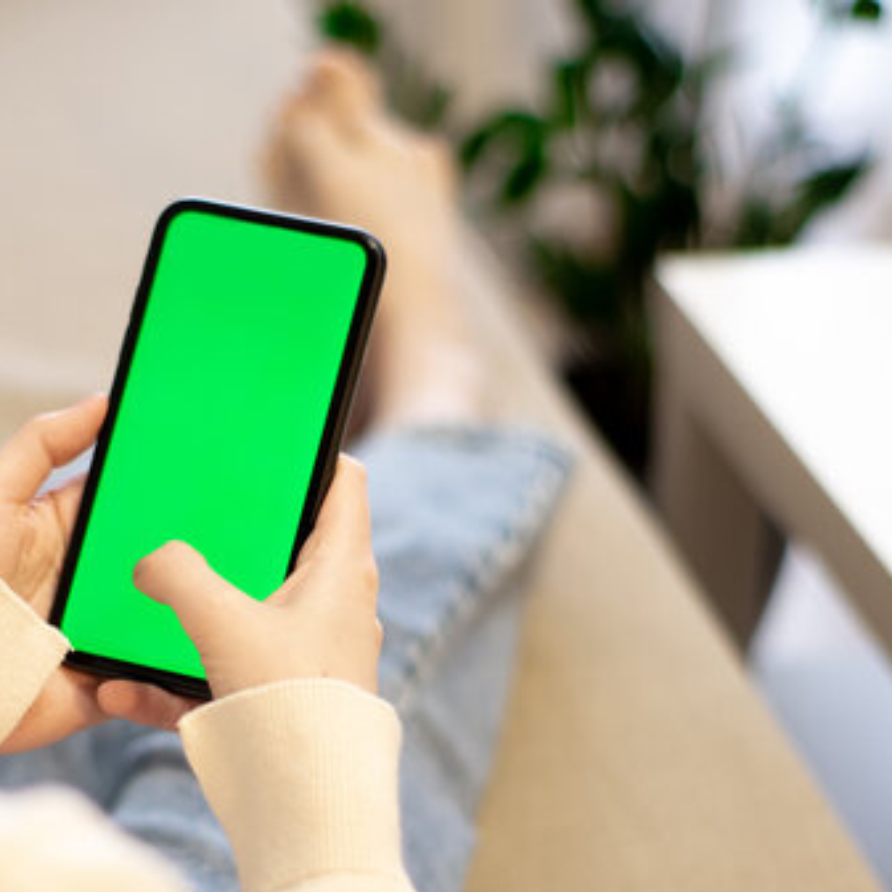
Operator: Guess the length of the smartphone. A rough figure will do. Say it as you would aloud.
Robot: Fifteen centimetres
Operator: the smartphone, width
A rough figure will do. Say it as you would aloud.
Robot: Seven centimetres
